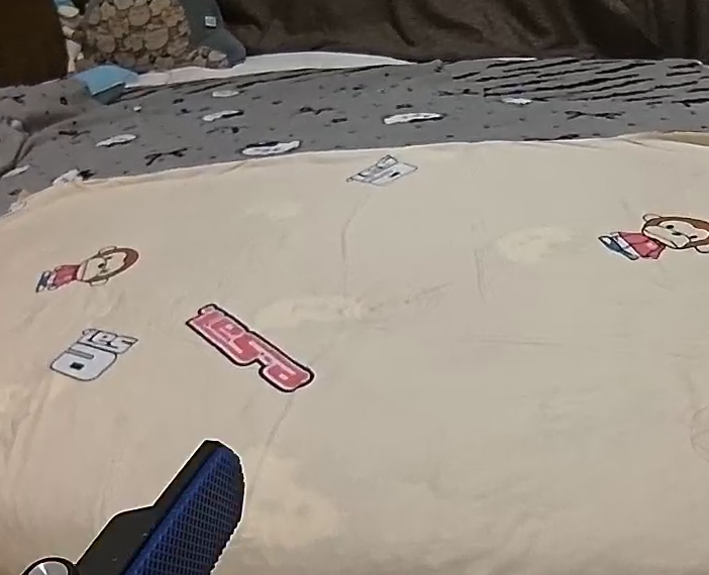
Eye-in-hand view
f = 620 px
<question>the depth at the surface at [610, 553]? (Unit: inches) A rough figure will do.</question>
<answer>It's 10 inches away.</answer>
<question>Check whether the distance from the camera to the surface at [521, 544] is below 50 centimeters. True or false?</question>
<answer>True.</answer>
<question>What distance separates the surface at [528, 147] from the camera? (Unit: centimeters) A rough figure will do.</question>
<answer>Roughly 76 centimeters from the viewpoint.</answer>
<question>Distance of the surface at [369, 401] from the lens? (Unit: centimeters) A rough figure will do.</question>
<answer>That's 38 centimeters.</answer>
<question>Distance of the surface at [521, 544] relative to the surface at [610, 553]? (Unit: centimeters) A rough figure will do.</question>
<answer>About 4 centimeters.</answer>
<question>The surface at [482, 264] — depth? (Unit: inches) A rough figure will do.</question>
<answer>It's 21 inches away.</answer>
